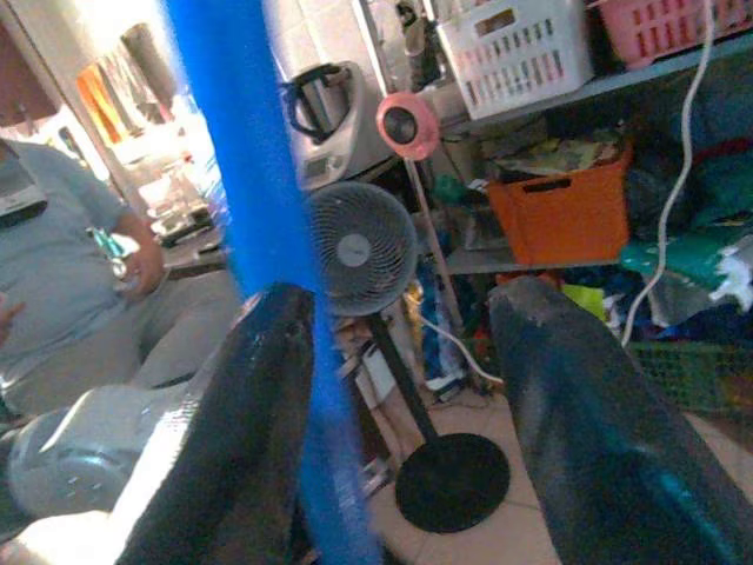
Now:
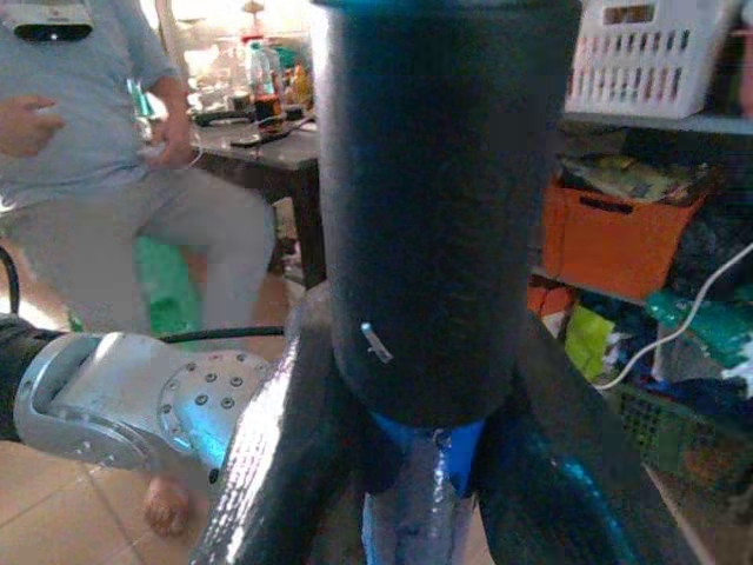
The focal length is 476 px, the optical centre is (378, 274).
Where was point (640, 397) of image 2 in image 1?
[654, 348]
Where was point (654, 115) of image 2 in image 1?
[554, 95]
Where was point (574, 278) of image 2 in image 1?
[548, 261]
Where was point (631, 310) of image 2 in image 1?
[612, 271]
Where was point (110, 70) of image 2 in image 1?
[71, 228]
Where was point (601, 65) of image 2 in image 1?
[491, 70]
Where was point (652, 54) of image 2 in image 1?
[528, 47]
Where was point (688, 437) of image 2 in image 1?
[715, 369]
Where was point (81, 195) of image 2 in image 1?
[74, 346]
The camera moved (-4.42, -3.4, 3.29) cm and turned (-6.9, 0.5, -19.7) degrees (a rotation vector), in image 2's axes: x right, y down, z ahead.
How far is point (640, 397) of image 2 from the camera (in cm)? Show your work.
In image 1: (654, 348)
Lens distortion: small
Corrected for the turn = (654, 348) rotated by (6.9, -0.5, 19.7) degrees = (612, 376)
Parallax in x = 612 - 640 = -28 px
Pixels from centre = 612 - 378 = 234 px
Depth = (focal length * move right - pixels from centre * move ahead) / parallax = (476 * (-4.42) - 234 * 3.29) / (-28) = (-2103.92 - 769.86) / (-28) = -2873.78 / (-28) = 102.6 cm
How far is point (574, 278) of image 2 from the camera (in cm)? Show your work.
In image 1: (548, 261)
Lens distortion: small
Corrected for the turn = (548, 261) rotated by (6.9, -0.5, 19.7) degrees = (548, 262)
Parallax in x = 548 - 574 = -26 px
Pixels from centre = 548 - 378 = 170 px
Depth = (focal length * move right - pixels from centre * move ahead) / parallax = (476 * (-4.42) - 170 * 3.29) / (-26) = (-2103.92 - 559.3) / (-26) = -2663.22 / (-26) = 102.4 cm
